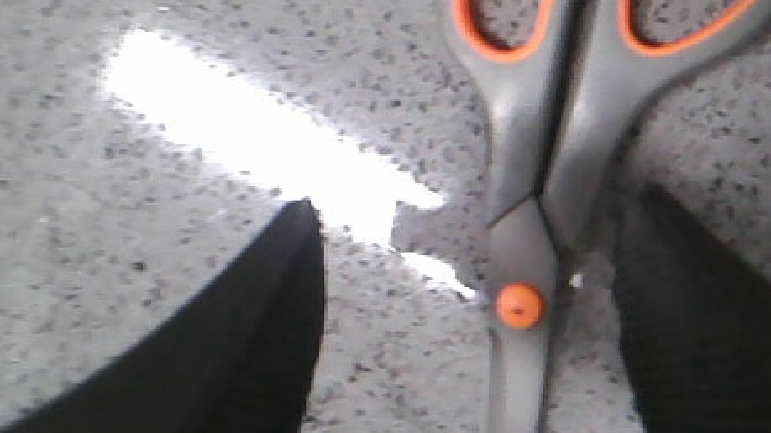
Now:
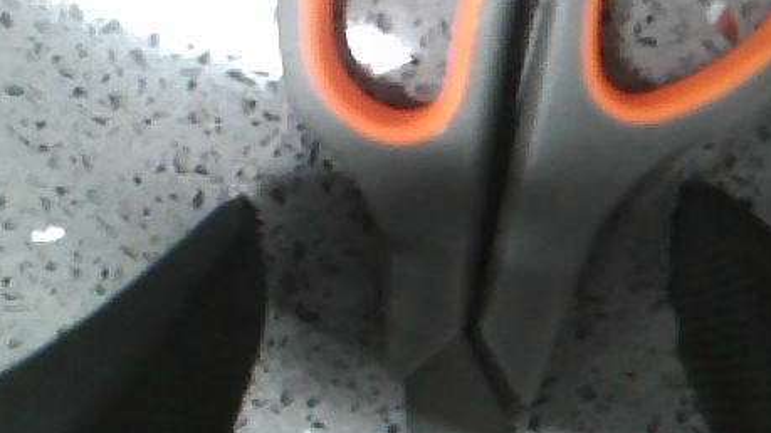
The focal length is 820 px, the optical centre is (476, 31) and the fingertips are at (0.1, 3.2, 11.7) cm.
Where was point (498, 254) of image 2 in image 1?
[559, 142]
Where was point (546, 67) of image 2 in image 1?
[596, 21]
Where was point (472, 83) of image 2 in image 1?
[550, 25]
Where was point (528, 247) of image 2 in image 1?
[578, 134]
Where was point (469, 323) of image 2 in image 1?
[538, 187]
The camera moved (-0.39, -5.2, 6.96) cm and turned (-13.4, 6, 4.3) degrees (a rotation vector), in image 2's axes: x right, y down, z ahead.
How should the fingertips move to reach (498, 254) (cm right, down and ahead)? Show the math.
In image 1: (559, 142)
Lens distortion: small
With the camera's turn undone = (559, 142) rotated by (13.4, -6, -4.3) degrees = (473, -54)
Parallax in y = -54 - 254 = -308 px
Pixels from centre = -54 - 31 = -85 px
Depth = (focal length * move down - pixels from centre * move ahead) / parallax = (820 * (-5.2) - (-85) * 6.96) / (-308) = (-4264 - (-591.6)) / (-308) = -3672.4 / (-308) = 11.9 cm
Right of the camera = (x - centre x) * depth / focal length = (498 - 476) * 11.9 / 820 = 0.3 cm
Down from the camera = (y - centre y) * depth / focal length = (254 - 31) * 11.9 / 820 = 3.2 cm
Offset = (right, down, depth) - fingertips = (0.3, 3.2, 11.9) - (0.1, 3.2, 11.7) = (0.2, 0.0, 0.2) cm
Between the fingers? yes
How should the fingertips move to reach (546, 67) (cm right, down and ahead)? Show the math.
In image 1: (596, 21)
Lens distortion: small
With the camera's turn undone = (596, 21) rotated by (13.4, -6, -4.3) degrees = (503, -180)
Parallax in y = -180 - 67 = -247 px
Pixels from centre = -180 - 31 = -211 px
Depth = (focal length * move down - pixels from centre * move ahead) / parallax = (820 * (-5.2) - (-211) * 6.96) / (-247) = (-4264 - (-1468.56)) / (-247) = -2795.44 / (-247) = 11.3 cm
Right of the camera = (x - centre x) * depth / focal length = (546 - 476) * 11.3 / 820 = 1.0 cm
Down from the camera = (y - centre y) * depth / focal length = (67 - 31) * 11.3 / 820 = 0.5 cm
Offset = (right, down, depth) - fingertips = (1.0, 0.5, 11.3) - (0.1, 3.2, 11.7) = (0.9, -2.7, -0.4) cm
Between the fingers? no
